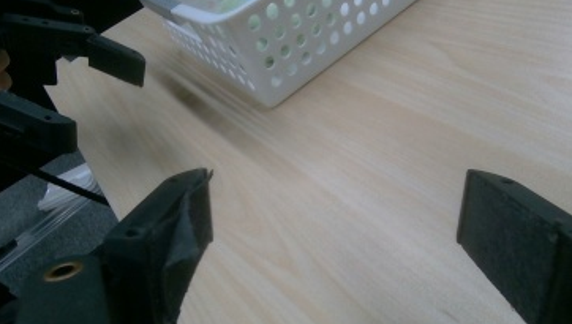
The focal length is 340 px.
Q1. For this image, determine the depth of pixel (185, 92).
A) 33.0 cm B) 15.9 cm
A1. A

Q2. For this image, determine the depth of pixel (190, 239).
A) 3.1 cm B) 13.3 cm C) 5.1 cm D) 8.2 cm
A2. D

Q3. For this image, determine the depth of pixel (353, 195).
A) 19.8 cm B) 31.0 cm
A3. A

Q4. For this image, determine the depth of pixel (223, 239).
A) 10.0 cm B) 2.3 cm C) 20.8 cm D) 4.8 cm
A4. C

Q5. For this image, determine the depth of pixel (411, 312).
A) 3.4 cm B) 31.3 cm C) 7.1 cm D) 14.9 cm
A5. D

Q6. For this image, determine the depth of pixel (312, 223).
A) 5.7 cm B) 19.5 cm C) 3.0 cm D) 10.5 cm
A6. B

